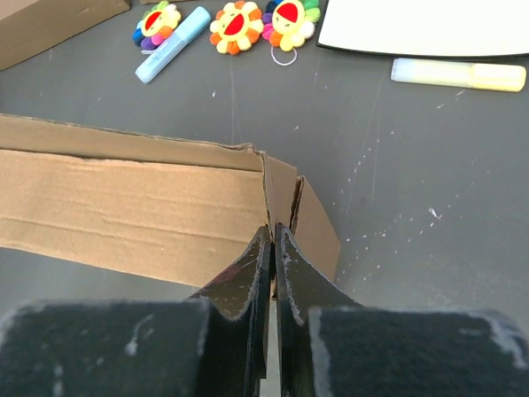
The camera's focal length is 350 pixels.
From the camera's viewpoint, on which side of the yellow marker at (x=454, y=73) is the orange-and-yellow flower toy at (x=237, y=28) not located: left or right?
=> Right
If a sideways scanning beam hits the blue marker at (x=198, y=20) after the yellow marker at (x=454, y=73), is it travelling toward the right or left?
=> Left
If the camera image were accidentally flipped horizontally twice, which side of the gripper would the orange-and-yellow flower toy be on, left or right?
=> Left
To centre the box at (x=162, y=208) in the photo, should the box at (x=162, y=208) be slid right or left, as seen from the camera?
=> Right
